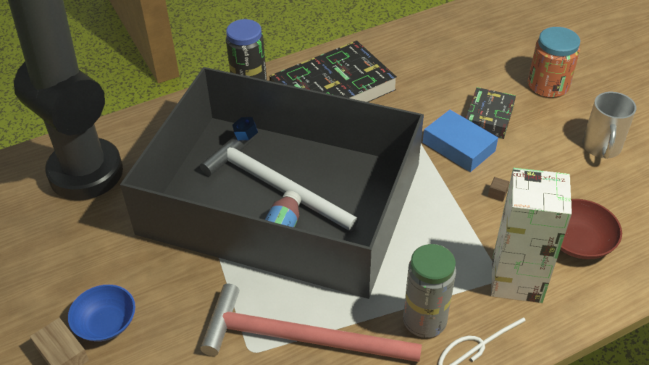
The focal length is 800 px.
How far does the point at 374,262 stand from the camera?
3.855 feet

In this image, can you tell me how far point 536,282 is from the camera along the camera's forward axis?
3.833 feet

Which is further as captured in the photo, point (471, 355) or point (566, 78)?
point (566, 78)

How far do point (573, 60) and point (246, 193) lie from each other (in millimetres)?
644

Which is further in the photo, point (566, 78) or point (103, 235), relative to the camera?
point (566, 78)

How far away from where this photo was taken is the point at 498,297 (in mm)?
1212

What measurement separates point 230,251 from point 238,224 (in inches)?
2.97

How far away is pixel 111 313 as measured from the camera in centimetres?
119.7

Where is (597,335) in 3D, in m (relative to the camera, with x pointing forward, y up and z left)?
(1.163, -0.223, -0.398)

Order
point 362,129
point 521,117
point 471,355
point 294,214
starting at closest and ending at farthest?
point 471,355, point 294,214, point 362,129, point 521,117

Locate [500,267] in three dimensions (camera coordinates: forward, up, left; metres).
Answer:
(1.159, -0.124, -0.255)

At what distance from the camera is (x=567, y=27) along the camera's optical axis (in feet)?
5.500

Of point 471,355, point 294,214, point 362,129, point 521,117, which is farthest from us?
point 521,117

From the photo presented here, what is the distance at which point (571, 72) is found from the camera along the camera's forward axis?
1488 millimetres

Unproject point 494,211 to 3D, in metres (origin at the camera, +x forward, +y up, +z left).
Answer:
(1.329, -0.049, -0.283)

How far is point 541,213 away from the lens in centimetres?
106.2

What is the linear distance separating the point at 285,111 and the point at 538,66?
1.583 feet

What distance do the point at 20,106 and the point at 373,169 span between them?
158.9cm

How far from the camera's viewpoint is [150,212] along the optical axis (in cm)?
124.4

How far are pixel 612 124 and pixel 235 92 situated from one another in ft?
2.144

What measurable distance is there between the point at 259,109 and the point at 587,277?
625mm

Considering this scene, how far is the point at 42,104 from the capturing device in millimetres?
1215
